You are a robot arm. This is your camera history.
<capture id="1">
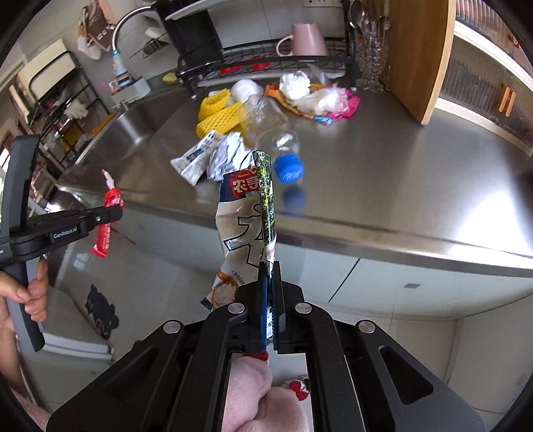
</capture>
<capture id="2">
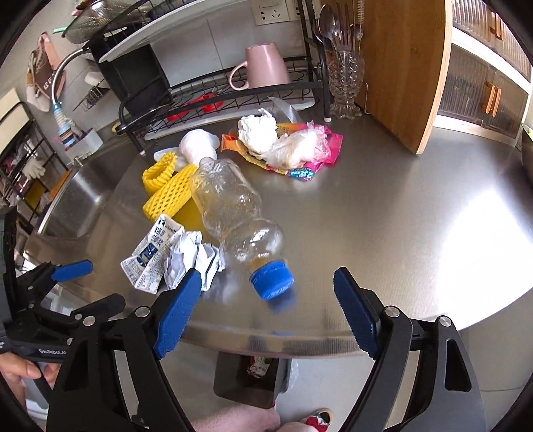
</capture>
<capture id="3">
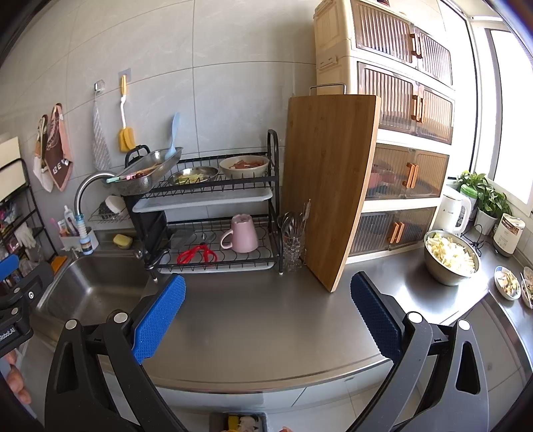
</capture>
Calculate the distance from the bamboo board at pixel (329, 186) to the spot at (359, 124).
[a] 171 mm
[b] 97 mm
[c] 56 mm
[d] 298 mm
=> [a] 171 mm
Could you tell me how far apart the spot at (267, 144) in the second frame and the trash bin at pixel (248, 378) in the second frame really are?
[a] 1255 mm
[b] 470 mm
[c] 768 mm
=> [c] 768 mm
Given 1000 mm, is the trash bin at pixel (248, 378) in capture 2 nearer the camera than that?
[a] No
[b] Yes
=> [b] Yes
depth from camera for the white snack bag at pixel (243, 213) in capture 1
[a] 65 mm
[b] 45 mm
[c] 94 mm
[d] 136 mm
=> [d] 136 mm
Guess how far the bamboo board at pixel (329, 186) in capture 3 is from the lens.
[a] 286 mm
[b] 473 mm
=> [b] 473 mm
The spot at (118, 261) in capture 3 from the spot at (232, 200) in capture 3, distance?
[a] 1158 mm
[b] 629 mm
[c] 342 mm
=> [b] 629 mm
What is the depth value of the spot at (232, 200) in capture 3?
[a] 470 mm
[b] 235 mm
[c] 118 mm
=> [a] 470 mm
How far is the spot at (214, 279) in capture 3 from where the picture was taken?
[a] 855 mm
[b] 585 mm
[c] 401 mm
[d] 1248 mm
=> [b] 585 mm
